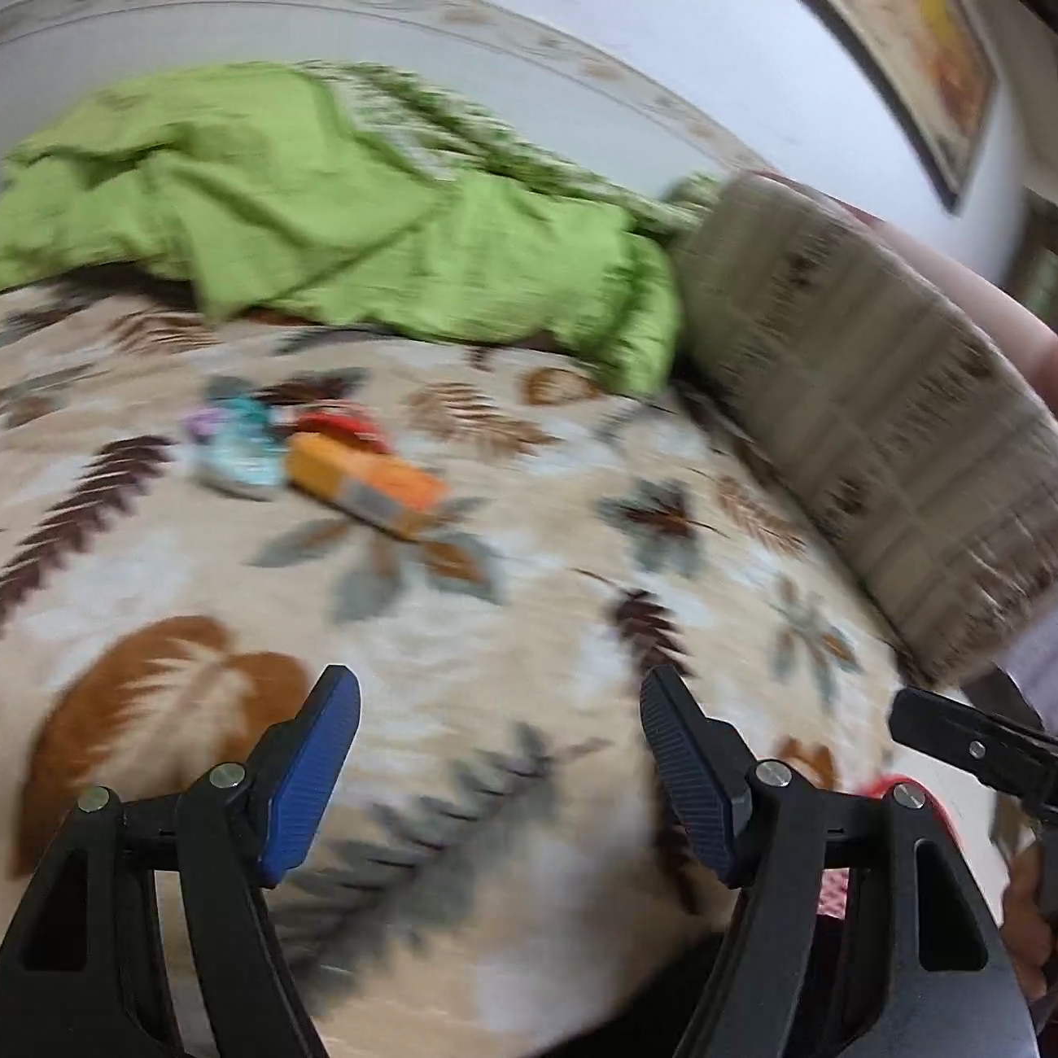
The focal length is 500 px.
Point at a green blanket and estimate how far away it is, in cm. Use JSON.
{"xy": [238, 181], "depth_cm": 37.7}
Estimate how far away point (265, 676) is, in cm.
21.8
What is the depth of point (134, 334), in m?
0.375
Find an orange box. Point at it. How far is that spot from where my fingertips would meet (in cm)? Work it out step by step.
Where the fingertips would meet: pixel (500, 673), depth ≈ 13.1 cm
Orange box: pixel (382, 490), depth ≈ 31.1 cm
Forward = object depth − fingertip depth = 31.1 − 13.1 = 18.0 cm
Right of the fingertips ≈ -7.5 cm
Down from the fingertips ≈ -6.8 cm
Straight-line distance = √(forward² + right² + down²) = √(18.0² + (-7.5)² + (-6.8)²) = 20.7 cm
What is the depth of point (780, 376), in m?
0.599
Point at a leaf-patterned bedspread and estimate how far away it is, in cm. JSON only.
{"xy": [504, 909], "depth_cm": 17.4}
